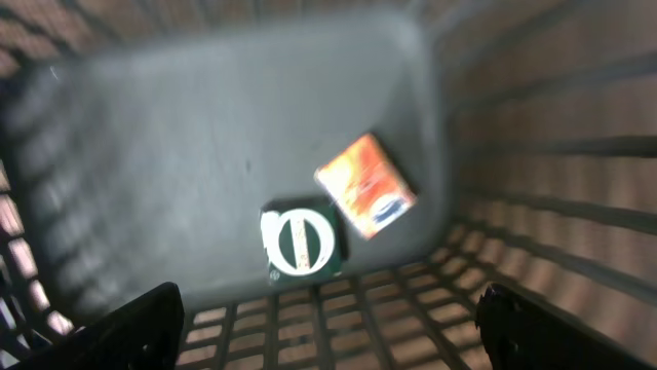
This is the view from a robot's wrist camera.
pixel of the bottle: Can't see any bottle
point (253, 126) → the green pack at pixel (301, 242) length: 109 millimeters
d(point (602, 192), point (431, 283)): 151 millimeters
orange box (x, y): (366, 185)
